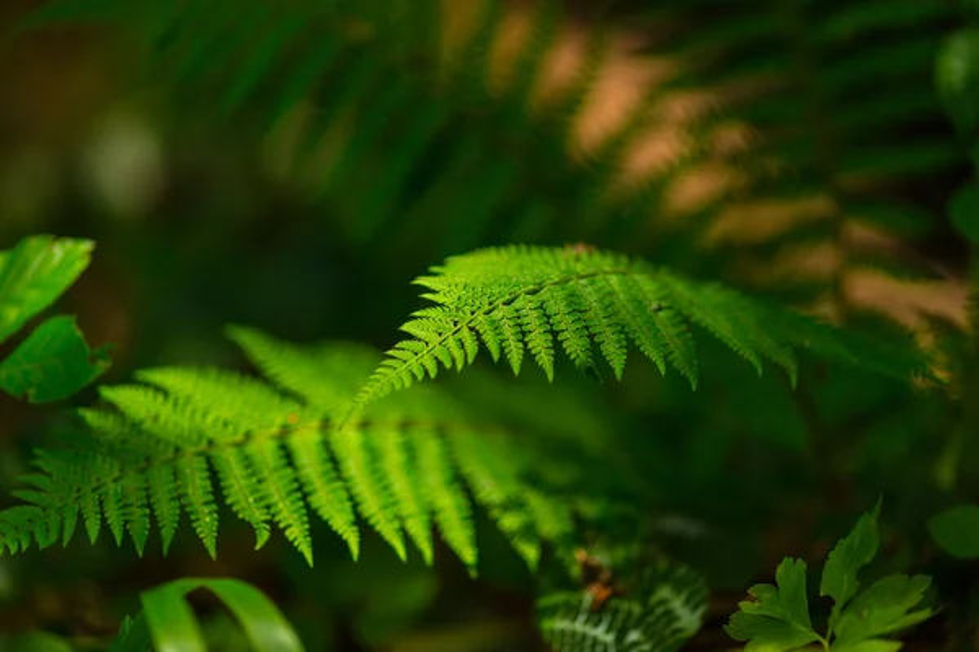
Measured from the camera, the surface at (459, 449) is 92.7 cm away.
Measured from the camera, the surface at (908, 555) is 85.9 cm away.
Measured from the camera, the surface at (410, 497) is 84.9 cm away.
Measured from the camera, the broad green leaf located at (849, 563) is 71.4 cm away.
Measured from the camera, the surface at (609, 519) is 90.9 cm away.
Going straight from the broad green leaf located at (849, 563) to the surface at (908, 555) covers 16.0 cm.
